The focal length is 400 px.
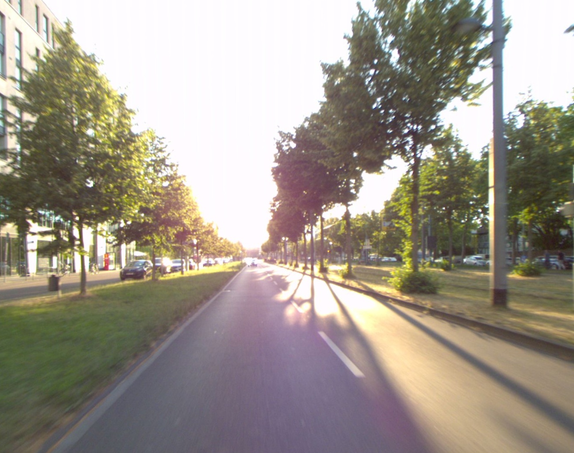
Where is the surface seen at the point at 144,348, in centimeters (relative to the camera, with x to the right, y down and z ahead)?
(-244, 207, 636)

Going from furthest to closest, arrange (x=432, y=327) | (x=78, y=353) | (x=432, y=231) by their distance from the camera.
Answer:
(x=432, y=231) → (x=432, y=327) → (x=78, y=353)

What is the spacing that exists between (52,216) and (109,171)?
2392mm

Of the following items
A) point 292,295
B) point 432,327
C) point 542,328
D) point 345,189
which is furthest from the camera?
point 345,189

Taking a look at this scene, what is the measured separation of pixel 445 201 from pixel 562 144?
9.56 meters

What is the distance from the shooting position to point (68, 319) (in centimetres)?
928

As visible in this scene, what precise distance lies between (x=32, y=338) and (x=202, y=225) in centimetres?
2770

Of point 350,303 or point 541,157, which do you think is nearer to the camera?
point 350,303

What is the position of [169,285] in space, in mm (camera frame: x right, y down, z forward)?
(-6597, 3278, 21176)

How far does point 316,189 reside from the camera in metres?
23.1

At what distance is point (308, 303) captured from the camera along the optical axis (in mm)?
13692

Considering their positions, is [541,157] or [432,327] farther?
[541,157]

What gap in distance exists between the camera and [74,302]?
12644mm

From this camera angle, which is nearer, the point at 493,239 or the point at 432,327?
the point at 432,327

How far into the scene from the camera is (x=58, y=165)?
11765mm

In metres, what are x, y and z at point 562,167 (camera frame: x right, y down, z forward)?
(15.49, -3.21, 24.35)

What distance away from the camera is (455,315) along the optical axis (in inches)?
373

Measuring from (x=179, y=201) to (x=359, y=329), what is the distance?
1794cm

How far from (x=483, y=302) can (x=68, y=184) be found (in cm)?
1372

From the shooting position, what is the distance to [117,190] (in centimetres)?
1237

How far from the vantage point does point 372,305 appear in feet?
42.0

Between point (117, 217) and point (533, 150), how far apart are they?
22.1 m

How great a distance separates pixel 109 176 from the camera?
12.2 meters
